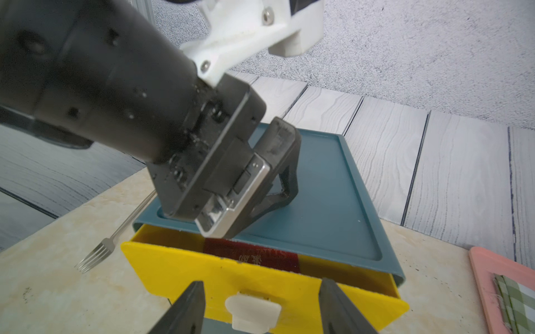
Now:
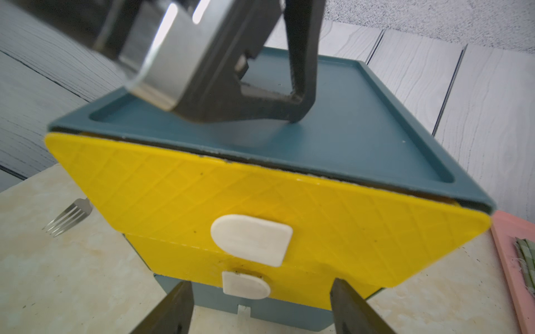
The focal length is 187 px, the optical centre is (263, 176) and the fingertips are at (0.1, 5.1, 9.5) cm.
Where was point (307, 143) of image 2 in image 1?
[293, 227]
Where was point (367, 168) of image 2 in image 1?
[331, 248]
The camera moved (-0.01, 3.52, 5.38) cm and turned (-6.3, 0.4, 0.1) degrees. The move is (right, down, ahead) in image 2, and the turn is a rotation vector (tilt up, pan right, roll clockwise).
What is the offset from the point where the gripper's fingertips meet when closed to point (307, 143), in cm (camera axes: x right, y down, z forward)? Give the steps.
Same point in image 1: (293, 227)
Lens distortion: small, but non-square pixels can throw off triangulation
Estimated depth ≈ 9.2 cm
Right of the camera = (x − centre x) × depth ÷ focal length = (307 − 263) × 9.2 ÷ 187 = 2.2 cm
Down from the camera = (y − centre y) × depth ÷ focal length = (143 − 176) × 9.2 ÷ 187 = -1.6 cm
From the fingertips = (right, down, depth) − fingertips = (2.2, -1.6, 9.2) − (0.1, 5.1, 9.5) = (2.1, -6.7, -0.3) cm
Between the fingers? no
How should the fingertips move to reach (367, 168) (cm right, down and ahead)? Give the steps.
Same point in image 1: (331, 248)
Lens distortion: small, but non-square pixels can throw off triangulation
Estimated depth ≈ 8.3 cm
Right of the camera = (x − centre x) × depth ÷ focal length = (367 − 263) × 8.3 ÷ 187 = 4.6 cm
Down from the camera = (y − centre y) × depth ÷ focal length = (168 − 176) × 8.3 ÷ 187 = -0.4 cm
From the fingertips = (right, down, depth) − fingertips = (4.6, -0.4, 8.3) − (0.1, 5.1, 9.5) = (4.5, -5.5, -1.2) cm
Between the fingers? no
